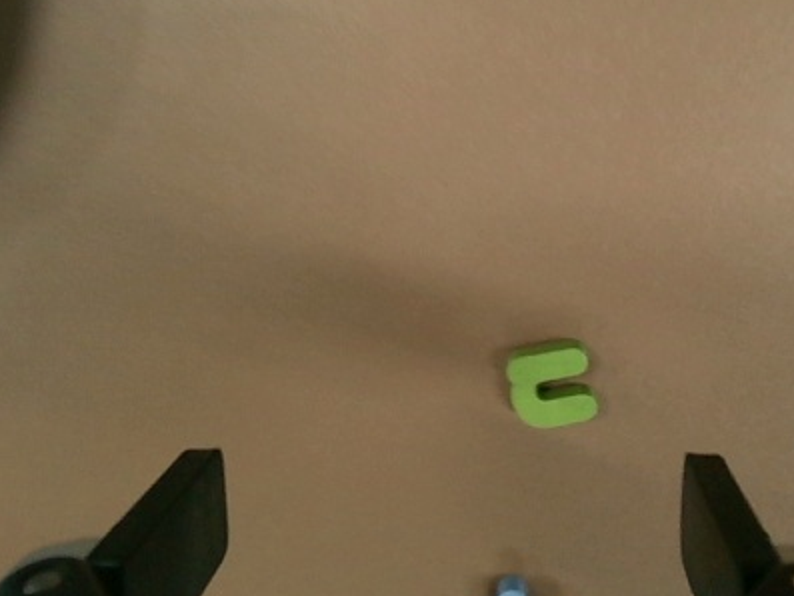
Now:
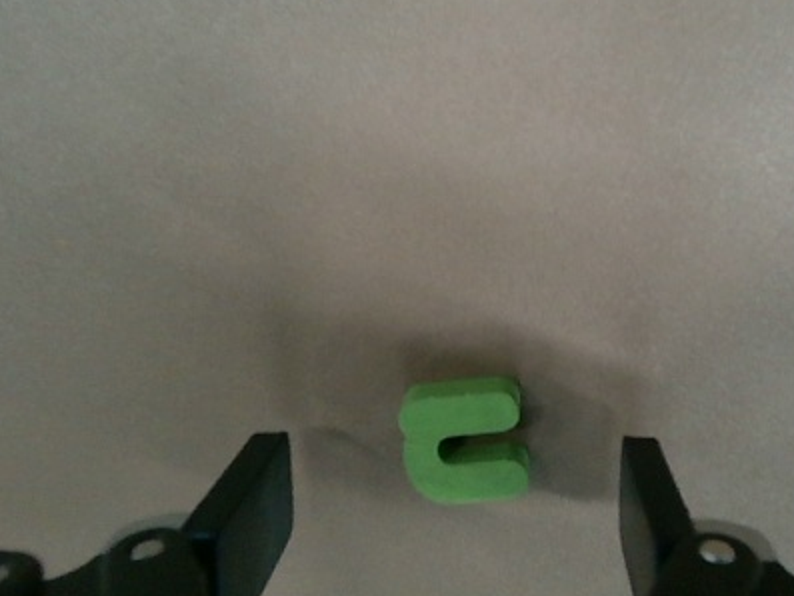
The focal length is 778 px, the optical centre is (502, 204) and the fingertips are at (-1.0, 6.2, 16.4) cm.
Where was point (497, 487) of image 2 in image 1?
[574, 413]
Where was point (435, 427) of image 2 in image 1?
[531, 375]
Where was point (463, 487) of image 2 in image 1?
[550, 414]
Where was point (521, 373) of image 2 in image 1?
[585, 335]
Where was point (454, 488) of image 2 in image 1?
[545, 416]
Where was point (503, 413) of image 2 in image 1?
[577, 363]
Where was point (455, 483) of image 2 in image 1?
[545, 411]
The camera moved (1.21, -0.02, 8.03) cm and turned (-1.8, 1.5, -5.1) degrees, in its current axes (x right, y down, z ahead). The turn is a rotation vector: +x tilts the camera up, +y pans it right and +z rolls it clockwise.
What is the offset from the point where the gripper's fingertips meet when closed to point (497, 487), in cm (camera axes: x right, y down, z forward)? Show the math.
Same point in image 1: (574, 413)
Lens distortion: small
Without the rotation = (574, 413) rotated by (1.8, -1.5, 5.1) degrees = (535, 391)
Parallax in y = 391 − 487 = -96 px
Pixels from centre = 391 − 204 = 187 px
Depth = (focal length × move down − pixels from centre × move ahead) / parallax = (778 × (-0.02) − 187 × 8.03) / (-96) = (-15.56 − 1501.61) / (-96) = -1517.17 / (-96) = 15.8 cm
Right of the camera = (x − centre x) × depth / focal length = (497 − 502) × 15.8 / 778 = -0.1 cm
Down from the camera = (y − centre y) × depth / focal length = (487 − 204) × 15.8 / 778 = 5.7 cm
Offset = (right, down, depth) − fingertips = (-0.1, 5.7, 15.8) − (-1.0, 6.2, 16.4) = (0.9, -0.5, -0.6) cm
If I closed now, would that point be between the fingertips? yes
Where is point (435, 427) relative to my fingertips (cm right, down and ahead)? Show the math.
Same point in image 1: (531, 375)
Lens distortion: small
Without the rotation = (531, 375) rotated by (1.8, -1.5, 5.1) degrees = (496, 350)
Parallax in y = 350 − 427 = -77 px
Pixels from centre = 350 − 204 = 146 px
Depth = (focal length × move down − pixels from centre × move ahead) / parallax = (778 × (-0.02) − 146 × 8.03) / (-77) = (-15.56 − 1172.38) / (-77) = -1187.94 / (-77) = 15.4 cm
Right of the camera = (x − centre x) × depth / focal length = (435 − 502) × 15.4 / 778 = -1.3 cm
Down from the camera = (y − centre y) × depth / focal length = (427 − 204) × 15.4 / 778 = 4.4 cm
Offset = (right, down, depth) − fingertips = (-1.3, 4.4, 15.4) − (-1.0, 6.2, 16.4) = (-0.3, -1.8, -1.0) cm
If I closed now, would that point be between the fingertips? no
